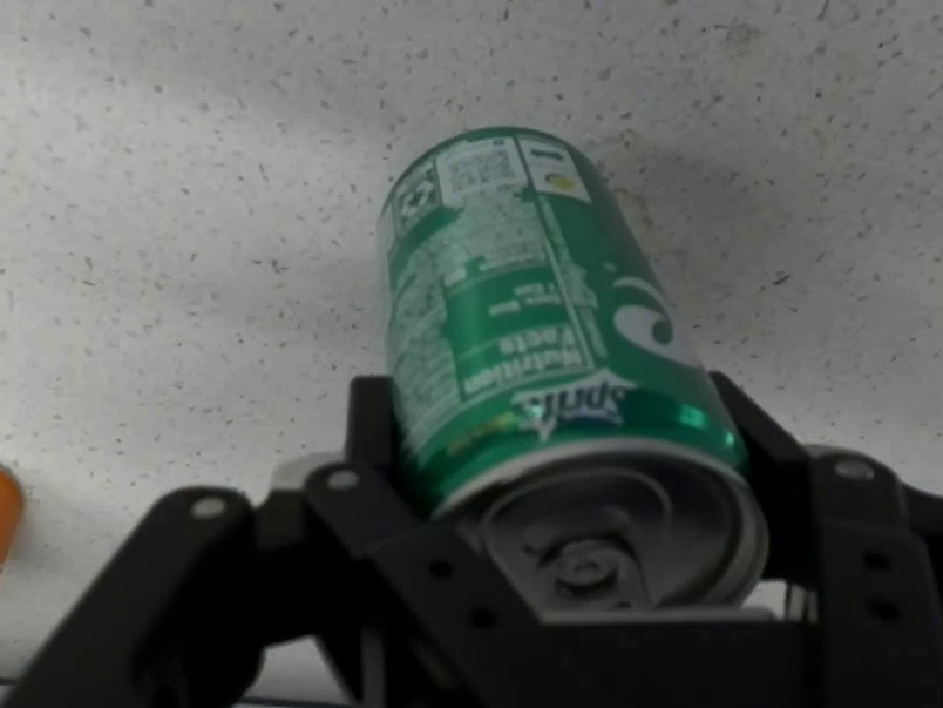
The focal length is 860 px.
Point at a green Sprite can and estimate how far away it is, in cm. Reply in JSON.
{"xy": [569, 439], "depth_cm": 12.4}
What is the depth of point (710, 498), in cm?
13.0
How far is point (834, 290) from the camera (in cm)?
31.6
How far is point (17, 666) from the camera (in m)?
0.444
